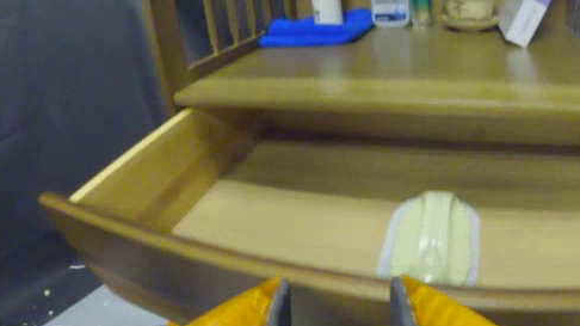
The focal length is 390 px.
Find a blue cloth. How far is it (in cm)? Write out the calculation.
Pixel: (292, 32)
Endpoints: (261, 37), (371, 23)
Span in pixels = √((371 − 261)² + (37 − 23)²) = 111 px
Physical span ≈ 16.0 cm
Distance = focal length × physical span ÷ span in pixels = 390 × 16.0 ÷ 111 = 56.2 cm
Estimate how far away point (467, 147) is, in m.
0.441
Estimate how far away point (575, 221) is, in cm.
30.5
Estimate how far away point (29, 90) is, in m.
0.816
